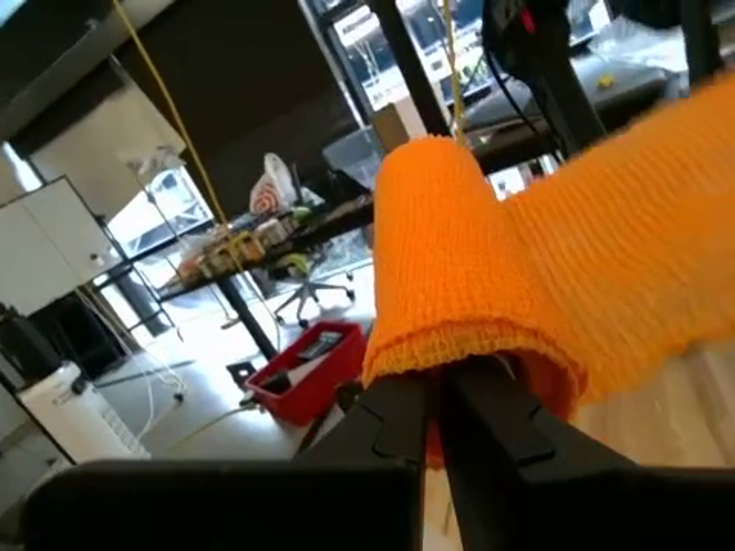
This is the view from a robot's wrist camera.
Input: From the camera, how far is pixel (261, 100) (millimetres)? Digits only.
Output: 3692
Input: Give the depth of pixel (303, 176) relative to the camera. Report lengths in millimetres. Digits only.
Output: 3834
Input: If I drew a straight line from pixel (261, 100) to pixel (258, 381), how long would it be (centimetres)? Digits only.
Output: 210.0
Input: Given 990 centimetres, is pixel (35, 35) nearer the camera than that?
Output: Yes
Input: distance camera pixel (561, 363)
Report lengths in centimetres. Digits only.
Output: 9.8
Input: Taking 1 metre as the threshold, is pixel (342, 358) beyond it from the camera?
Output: Yes
